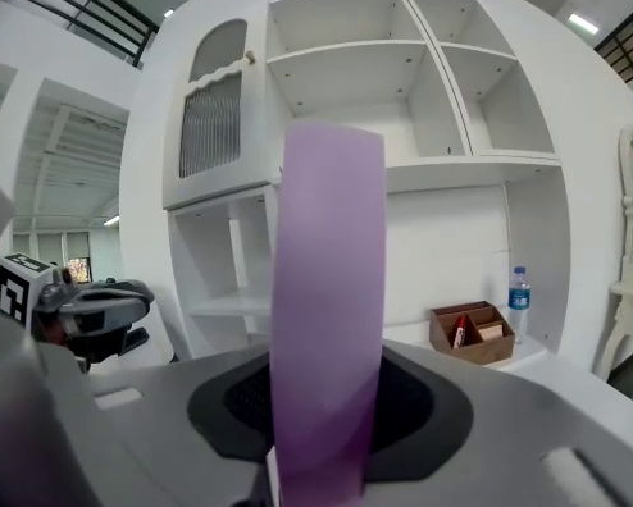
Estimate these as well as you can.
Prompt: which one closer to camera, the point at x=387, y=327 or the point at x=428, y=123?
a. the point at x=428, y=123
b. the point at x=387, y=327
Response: a

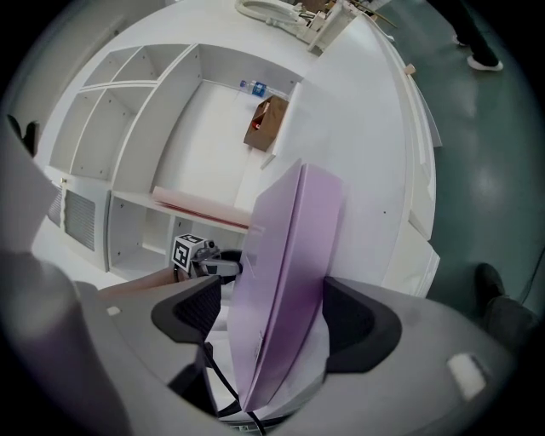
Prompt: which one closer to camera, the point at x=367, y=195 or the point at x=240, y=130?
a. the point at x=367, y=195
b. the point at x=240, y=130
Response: a

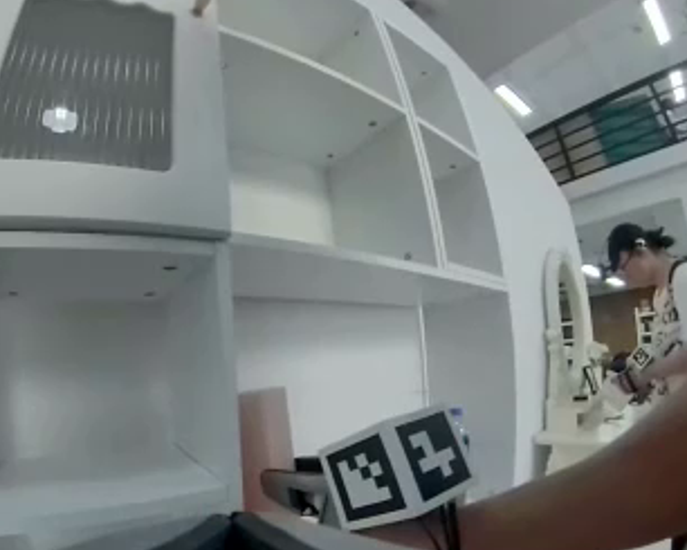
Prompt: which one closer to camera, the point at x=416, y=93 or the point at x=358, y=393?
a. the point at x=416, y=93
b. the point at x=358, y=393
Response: b

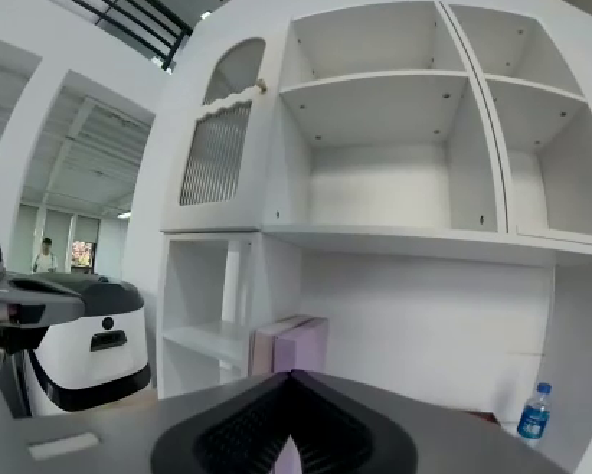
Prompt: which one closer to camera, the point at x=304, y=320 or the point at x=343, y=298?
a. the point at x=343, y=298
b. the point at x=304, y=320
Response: b

